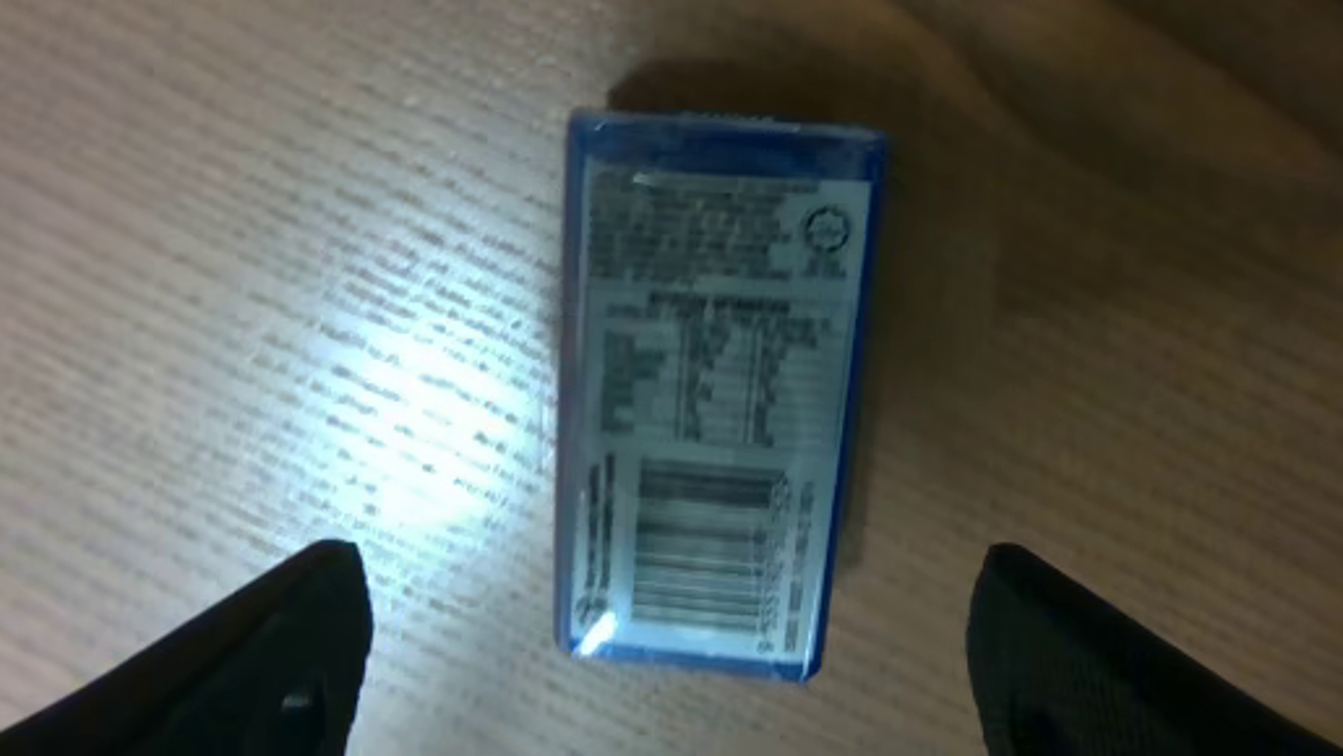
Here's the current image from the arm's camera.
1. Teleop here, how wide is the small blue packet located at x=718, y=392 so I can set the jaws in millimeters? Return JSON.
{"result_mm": 39}
